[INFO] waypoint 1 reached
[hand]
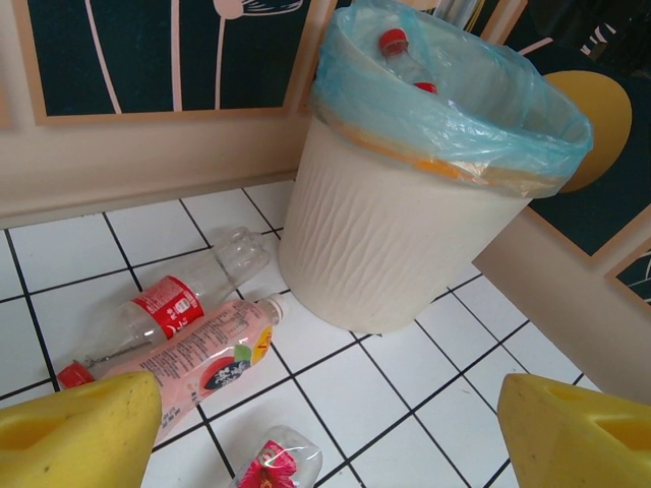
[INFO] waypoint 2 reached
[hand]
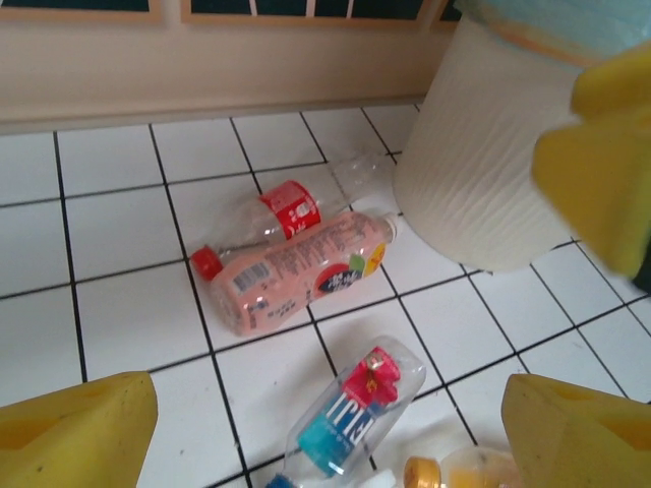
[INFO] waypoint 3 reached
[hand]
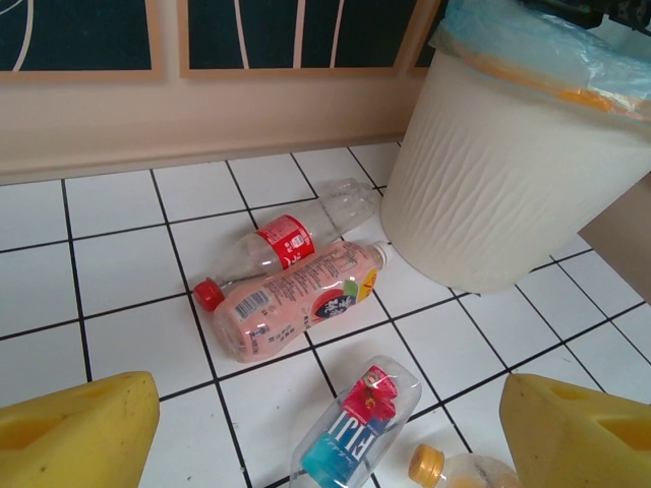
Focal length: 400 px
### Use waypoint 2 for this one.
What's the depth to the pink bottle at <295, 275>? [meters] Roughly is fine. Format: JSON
{"result_m": 0.35}

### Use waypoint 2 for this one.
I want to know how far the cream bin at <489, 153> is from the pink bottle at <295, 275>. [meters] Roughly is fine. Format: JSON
{"result_m": 0.21}

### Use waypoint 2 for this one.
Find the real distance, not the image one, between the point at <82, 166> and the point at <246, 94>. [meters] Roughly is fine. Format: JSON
{"result_m": 0.23}

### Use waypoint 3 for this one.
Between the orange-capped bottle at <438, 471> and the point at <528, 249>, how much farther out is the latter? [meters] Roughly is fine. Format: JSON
{"result_m": 0.11}

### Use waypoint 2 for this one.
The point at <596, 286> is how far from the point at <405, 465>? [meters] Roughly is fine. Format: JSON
{"result_m": 0.36}

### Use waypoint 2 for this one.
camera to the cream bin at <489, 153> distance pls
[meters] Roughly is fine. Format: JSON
{"result_m": 0.36}

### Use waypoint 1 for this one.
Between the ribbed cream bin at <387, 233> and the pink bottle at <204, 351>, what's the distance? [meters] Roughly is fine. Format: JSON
{"result_m": 0.20}

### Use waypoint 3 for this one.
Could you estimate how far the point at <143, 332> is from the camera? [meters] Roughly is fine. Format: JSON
{"result_m": 0.38}

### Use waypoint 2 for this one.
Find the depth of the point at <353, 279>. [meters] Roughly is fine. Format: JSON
{"result_m": 0.39}

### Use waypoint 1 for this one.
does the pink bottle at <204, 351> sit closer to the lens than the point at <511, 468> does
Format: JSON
{"result": true}

